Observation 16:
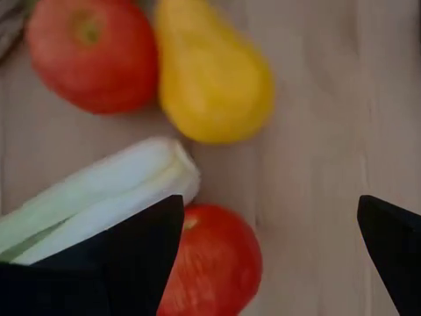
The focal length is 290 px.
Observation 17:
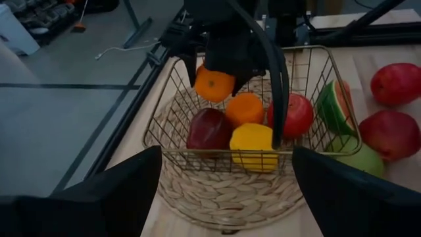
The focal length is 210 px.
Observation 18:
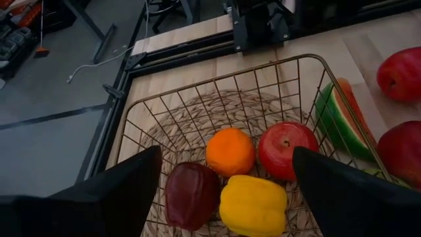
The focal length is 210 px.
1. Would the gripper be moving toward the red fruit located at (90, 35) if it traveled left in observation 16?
yes
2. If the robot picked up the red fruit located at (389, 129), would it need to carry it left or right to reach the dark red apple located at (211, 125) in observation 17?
left
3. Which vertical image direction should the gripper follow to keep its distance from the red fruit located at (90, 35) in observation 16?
down
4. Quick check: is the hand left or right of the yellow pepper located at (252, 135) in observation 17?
left
